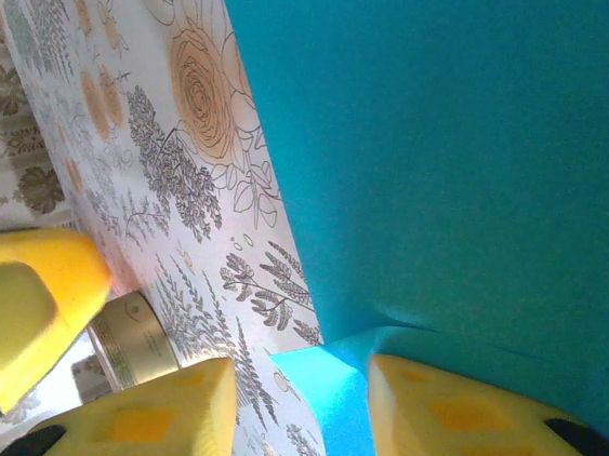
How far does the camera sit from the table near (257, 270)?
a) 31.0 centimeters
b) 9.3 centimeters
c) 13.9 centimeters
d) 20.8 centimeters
c

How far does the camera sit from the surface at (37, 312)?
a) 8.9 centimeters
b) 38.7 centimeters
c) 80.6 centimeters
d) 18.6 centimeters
a

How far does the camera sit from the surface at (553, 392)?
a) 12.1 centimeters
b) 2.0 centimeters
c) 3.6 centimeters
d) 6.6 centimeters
d

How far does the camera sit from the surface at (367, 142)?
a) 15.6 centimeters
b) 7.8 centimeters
b

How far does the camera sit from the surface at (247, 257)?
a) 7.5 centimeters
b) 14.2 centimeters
b

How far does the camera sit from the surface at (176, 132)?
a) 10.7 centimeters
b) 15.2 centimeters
b

